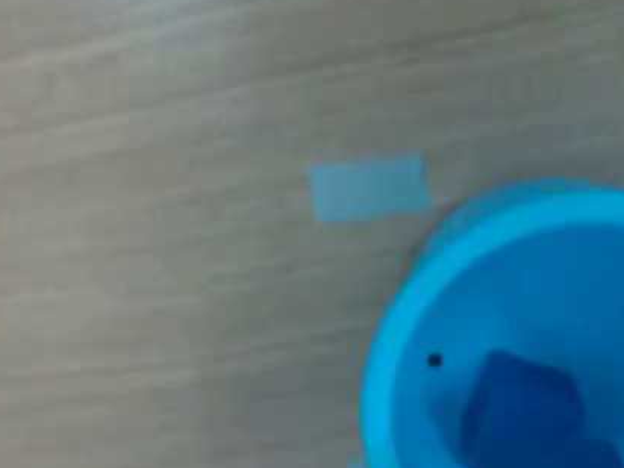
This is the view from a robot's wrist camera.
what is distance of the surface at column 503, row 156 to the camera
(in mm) 260 millimetres
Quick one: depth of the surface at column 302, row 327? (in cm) 27.6 centimetres
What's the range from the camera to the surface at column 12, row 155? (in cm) 27.4 centimetres
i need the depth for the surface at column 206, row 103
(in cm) 26.5 centimetres
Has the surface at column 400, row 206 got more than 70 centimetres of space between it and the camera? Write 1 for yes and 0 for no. 0
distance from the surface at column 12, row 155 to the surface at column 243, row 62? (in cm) 7.2 centimetres
